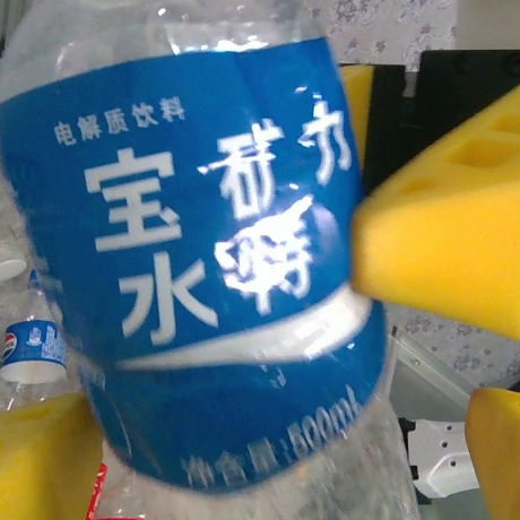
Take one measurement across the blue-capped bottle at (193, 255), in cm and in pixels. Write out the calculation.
True size ≈ 5.2 cm
Opposite edges: (44, 280), (349, 229)
Apparent size = √((349 - 44)² + (280 - 229)²) = 309 px
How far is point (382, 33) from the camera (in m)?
0.530
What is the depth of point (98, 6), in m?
0.067
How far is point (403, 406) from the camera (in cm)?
70.3
